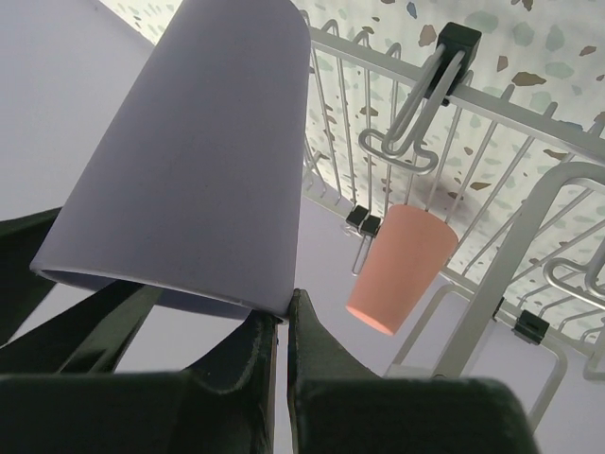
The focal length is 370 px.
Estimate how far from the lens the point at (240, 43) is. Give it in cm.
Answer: ~13.2 cm
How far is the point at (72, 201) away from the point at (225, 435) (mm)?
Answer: ~92 mm
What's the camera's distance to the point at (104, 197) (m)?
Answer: ~0.102 m
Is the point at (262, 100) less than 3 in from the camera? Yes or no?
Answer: no
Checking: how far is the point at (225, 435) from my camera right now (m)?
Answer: ~0.049 m
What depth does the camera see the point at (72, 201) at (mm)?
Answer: ~109 mm
